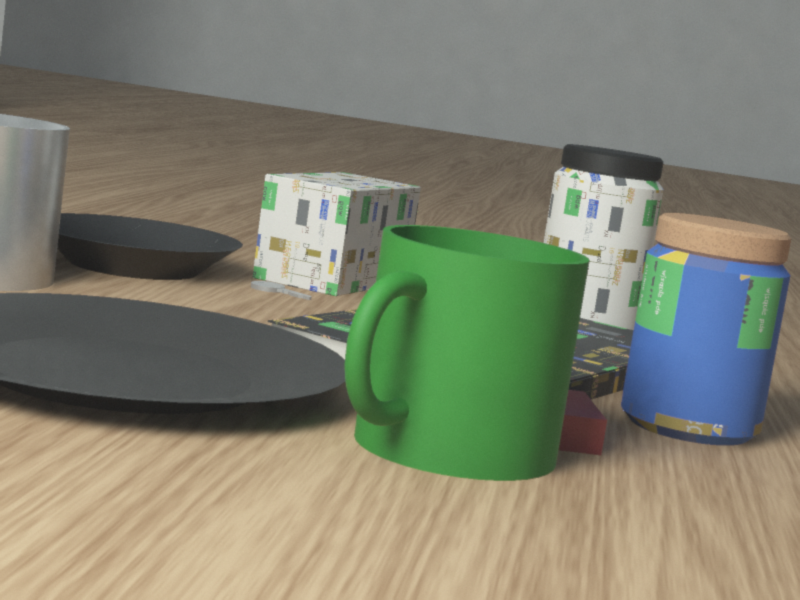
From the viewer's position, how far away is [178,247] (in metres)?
1.028

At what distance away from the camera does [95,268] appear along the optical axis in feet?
3.091

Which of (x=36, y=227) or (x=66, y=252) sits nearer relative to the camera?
(x=36, y=227)

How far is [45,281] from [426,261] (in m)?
0.354

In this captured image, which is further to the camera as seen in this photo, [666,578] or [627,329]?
[627,329]

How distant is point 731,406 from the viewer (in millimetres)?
707

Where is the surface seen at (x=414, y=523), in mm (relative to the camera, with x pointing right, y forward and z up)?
(5, 528, -81)

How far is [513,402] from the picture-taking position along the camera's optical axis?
0.594m

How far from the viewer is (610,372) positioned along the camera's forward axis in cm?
79.3

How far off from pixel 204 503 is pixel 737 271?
0.303 meters

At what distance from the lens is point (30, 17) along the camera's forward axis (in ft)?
12.208

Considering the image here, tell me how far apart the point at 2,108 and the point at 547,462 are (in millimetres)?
1791

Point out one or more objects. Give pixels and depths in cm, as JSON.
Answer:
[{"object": "plate", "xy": [153, 355], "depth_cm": 71.6}, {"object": "mug", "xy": [465, 352], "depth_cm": 58.7}]

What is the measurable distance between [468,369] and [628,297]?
39.5cm

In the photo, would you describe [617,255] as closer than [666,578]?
No

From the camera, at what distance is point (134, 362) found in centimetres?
69.5

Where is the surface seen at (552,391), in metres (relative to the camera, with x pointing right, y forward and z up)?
(0.063, 0.606, -0.038)

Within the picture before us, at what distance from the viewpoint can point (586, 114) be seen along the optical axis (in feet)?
11.652
